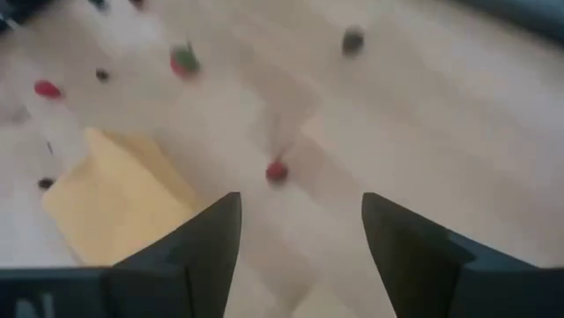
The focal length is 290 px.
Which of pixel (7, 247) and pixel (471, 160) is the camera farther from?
pixel (7, 247)
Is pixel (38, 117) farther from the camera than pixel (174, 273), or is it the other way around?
pixel (38, 117)
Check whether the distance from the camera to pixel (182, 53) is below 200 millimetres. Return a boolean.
false
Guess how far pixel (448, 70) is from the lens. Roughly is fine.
326 millimetres
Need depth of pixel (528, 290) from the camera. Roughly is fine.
43 millimetres
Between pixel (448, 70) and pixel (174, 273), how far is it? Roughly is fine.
367 millimetres
